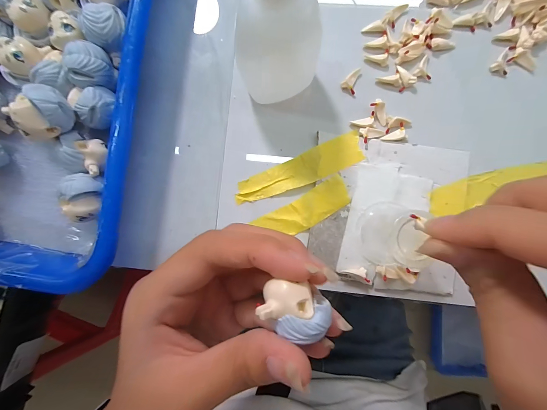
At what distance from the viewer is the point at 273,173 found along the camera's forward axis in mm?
162

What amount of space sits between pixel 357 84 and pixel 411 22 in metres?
0.05

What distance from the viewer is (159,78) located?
0.16 m

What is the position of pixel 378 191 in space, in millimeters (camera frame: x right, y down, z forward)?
(64, -8, 154)

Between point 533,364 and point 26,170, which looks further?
point 26,170

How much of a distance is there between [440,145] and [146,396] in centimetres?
20.2

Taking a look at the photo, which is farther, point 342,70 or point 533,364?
point 342,70

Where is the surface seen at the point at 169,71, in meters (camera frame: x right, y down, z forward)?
(-0.068, -0.087, 0.166)

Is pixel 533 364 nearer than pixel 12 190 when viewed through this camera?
Yes

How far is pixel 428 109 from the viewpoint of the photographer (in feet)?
0.54

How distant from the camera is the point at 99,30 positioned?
13.6 cm

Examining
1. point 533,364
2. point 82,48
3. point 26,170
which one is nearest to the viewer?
point 533,364

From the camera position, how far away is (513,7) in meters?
0.16

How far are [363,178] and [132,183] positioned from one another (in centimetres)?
13.8

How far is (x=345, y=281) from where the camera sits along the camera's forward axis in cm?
15.9

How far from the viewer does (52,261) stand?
5.83 inches

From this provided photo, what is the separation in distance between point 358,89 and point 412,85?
34mm

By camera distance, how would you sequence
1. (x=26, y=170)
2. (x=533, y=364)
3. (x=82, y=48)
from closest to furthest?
1. (x=533, y=364)
2. (x=82, y=48)
3. (x=26, y=170)

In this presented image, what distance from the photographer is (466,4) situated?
0.16 meters

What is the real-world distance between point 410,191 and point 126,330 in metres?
0.17

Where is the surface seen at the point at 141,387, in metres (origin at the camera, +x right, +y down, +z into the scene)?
(-0.053, 0.074, 0.101)

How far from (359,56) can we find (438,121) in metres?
0.07

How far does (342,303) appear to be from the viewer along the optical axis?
30.6 centimetres
